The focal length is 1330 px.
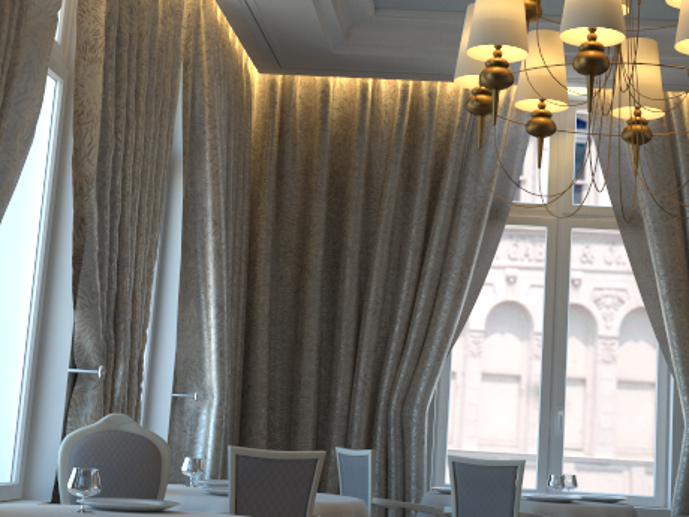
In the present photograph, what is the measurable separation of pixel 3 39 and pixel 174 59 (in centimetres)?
297

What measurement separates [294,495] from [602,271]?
1140cm

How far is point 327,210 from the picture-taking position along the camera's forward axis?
10.9 m

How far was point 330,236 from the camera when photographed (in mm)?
10865

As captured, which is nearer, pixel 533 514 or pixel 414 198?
pixel 533 514

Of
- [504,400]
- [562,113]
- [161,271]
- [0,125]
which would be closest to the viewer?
[0,125]

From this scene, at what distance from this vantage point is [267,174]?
10.7m

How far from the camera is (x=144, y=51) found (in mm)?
7469

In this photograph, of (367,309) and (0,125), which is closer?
(0,125)

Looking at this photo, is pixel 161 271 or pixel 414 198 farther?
pixel 414 198

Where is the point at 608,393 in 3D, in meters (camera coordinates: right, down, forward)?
(3.40, 1.73, 17.02)

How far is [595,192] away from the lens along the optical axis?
57.0 feet

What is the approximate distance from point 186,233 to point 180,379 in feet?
3.45

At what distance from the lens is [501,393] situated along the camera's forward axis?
17.2 metres

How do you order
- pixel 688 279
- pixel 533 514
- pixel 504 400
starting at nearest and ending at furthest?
pixel 533 514 < pixel 688 279 < pixel 504 400

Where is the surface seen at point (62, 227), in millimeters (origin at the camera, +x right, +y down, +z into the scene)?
(-1510, -172, 7213)

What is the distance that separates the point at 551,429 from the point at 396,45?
3.33m

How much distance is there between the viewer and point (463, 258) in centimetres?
1041

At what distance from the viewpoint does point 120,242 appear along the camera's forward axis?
23.7 feet

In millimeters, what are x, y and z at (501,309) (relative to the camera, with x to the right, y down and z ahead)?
(2045, 662, 17305)

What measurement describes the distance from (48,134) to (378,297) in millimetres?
3904

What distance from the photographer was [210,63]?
910 centimetres

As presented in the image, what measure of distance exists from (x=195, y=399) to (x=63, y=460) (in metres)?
3.28
